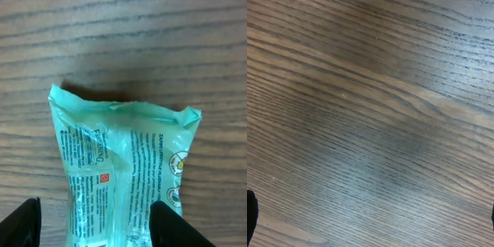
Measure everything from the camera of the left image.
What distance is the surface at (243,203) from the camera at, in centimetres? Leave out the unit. 16.6
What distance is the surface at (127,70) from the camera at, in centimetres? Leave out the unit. 14.2
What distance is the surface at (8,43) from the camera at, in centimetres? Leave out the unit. 13.4
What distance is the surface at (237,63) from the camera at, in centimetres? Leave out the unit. 14.6
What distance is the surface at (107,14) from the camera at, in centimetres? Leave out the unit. 13.5
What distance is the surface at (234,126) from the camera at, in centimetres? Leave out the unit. 15.4
